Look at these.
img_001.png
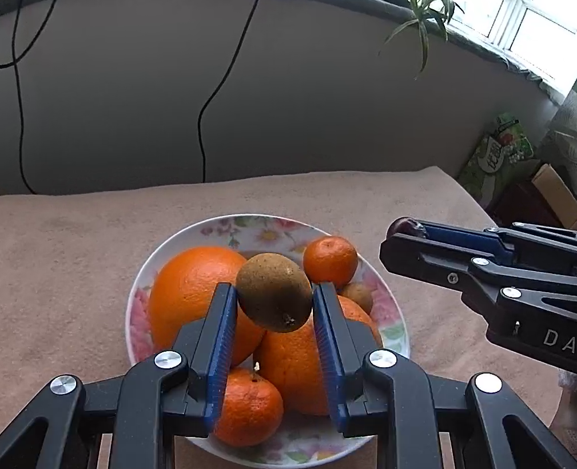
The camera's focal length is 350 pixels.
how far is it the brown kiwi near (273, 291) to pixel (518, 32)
89.7 inches

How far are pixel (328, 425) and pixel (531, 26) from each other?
89.0 inches

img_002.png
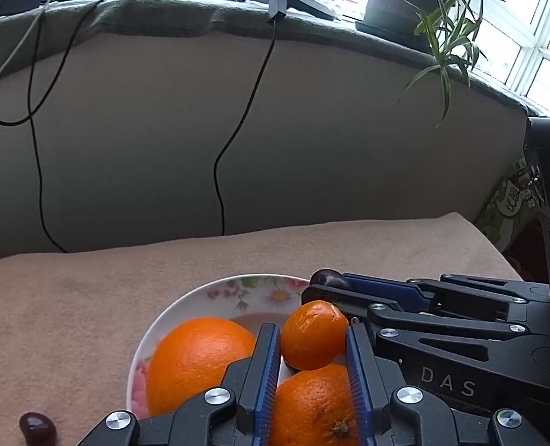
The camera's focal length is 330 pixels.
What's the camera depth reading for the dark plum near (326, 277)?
7.2 inches

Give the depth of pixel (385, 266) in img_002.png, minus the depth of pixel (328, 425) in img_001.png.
5.4 inches

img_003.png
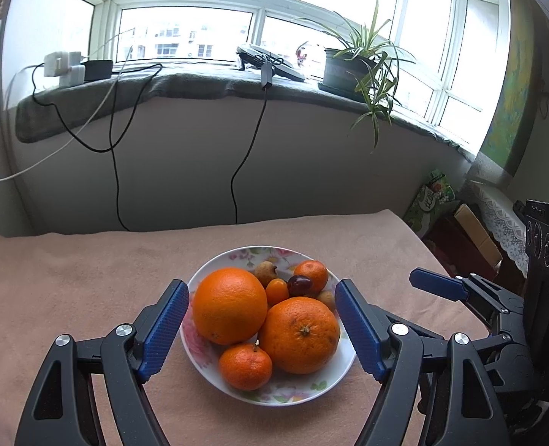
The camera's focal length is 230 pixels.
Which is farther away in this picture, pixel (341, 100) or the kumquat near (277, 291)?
Pixel (341, 100)

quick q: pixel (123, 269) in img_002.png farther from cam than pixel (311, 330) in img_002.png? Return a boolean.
True

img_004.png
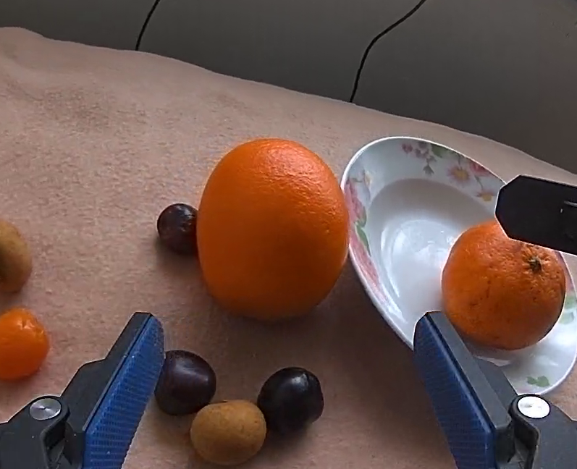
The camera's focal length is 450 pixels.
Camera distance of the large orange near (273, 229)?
6.4 inches

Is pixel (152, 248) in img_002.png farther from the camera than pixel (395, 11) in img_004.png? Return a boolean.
False

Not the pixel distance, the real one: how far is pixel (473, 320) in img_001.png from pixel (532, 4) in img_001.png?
82.6 inches

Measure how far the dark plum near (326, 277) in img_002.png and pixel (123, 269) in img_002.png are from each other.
6.7 inches

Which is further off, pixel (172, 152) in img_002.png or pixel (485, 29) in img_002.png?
Pixel (485, 29) in img_002.png

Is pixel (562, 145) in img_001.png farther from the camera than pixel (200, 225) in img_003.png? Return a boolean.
True

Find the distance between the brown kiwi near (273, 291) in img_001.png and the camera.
4.6 inches

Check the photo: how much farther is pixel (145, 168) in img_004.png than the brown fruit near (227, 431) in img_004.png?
3.3 inches

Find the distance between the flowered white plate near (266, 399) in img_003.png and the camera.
5.8 inches

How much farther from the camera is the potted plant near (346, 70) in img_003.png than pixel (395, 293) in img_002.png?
10.7 inches

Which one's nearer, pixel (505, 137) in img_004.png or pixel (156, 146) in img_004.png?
Pixel (156, 146) in img_004.png

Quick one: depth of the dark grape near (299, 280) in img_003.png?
8.5 inches

